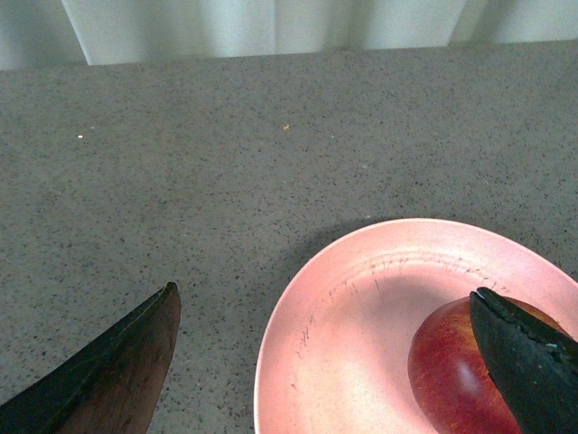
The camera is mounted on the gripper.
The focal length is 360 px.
fingertip-to-plate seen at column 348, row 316 distance = 14.7 centimetres.
